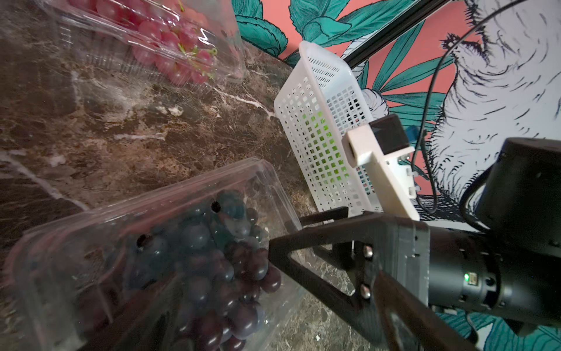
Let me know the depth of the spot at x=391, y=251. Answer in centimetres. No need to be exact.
11 centimetres.
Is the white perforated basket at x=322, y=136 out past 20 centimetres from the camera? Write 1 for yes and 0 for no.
1
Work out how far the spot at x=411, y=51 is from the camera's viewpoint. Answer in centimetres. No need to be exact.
51 centimetres.
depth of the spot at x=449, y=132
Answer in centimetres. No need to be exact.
47 centimetres.
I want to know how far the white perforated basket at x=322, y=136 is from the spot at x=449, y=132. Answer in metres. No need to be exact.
0.38 metres.
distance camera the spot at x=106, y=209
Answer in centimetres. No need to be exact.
15 centimetres.
